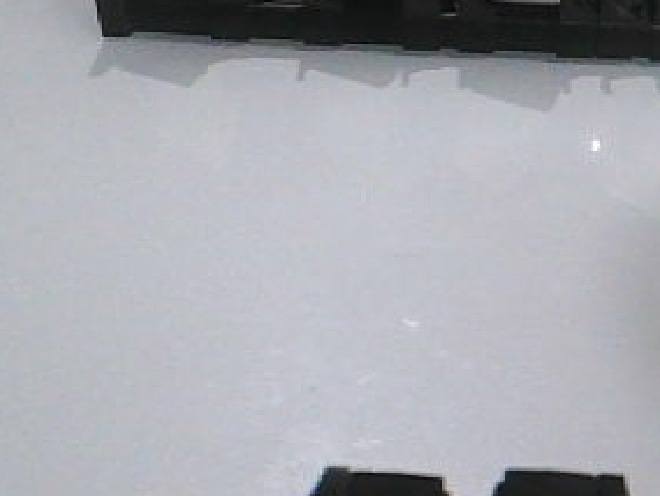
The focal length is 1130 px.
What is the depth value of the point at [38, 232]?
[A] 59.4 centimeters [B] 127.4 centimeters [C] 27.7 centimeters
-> [A] 59.4 centimeters
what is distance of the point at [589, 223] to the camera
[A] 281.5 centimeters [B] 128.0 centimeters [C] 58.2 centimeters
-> [C] 58.2 centimeters
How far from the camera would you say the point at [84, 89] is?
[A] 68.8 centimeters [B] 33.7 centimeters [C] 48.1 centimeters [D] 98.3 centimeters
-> [A] 68.8 centimeters
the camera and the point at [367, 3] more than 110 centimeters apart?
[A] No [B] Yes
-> [A] No
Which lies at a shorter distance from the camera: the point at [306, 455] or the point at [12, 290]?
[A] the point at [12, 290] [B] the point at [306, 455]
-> [B] the point at [306, 455]
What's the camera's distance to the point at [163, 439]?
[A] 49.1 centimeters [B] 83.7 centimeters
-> [A] 49.1 centimeters
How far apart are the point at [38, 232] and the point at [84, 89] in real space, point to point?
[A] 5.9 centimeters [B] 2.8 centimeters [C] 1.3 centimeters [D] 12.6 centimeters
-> [D] 12.6 centimeters
